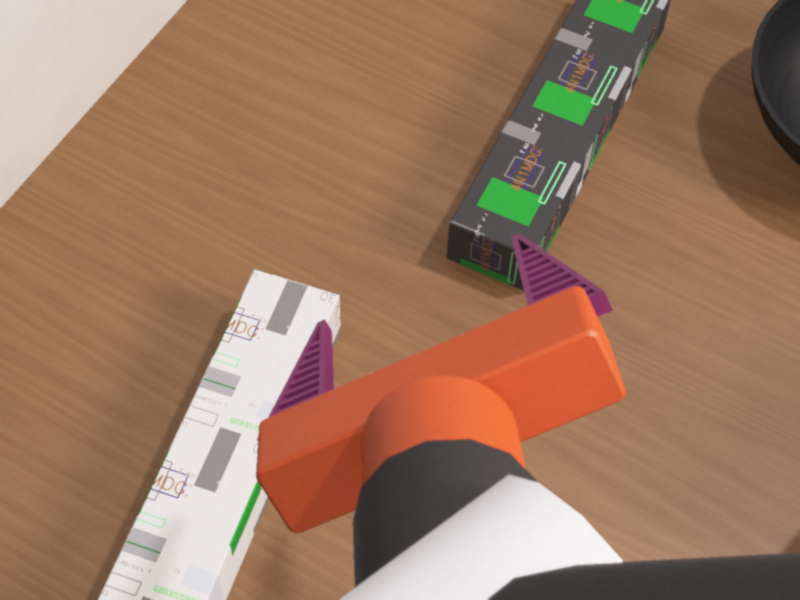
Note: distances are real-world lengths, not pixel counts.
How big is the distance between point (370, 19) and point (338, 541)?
1.083ft

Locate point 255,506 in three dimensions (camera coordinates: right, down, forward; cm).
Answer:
(-6.8, 9.7, 70.4)

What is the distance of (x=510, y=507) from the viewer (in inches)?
14.96

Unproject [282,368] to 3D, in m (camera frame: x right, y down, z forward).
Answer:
(-0.057, 0.033, 0.724)

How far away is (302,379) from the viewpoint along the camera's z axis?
54.9cm

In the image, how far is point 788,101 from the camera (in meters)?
0.849

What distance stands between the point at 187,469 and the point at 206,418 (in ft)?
0.090

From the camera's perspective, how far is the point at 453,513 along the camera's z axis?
1.324ft

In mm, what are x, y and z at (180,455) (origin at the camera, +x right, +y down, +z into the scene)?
(-103, 73, 699)

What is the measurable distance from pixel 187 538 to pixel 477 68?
13.40 inches

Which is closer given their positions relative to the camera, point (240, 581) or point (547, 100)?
point (240, 581)

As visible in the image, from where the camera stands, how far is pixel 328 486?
19.38 inches

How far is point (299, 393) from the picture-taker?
54.4 centimetres

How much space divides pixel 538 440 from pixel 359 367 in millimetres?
99

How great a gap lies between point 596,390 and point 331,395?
3.57 inches

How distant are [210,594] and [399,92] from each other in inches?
12.89

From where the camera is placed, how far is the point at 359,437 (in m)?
0.483

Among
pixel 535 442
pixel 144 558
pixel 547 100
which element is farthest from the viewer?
pixel 547 100

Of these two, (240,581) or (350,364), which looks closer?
(240,581)

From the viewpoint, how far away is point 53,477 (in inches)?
28.86

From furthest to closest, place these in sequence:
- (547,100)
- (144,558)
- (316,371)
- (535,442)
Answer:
(547,100) → (535,442) → (144,558) → (316,371)

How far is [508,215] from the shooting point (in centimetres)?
77.4

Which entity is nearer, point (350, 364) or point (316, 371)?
point (316, 371)
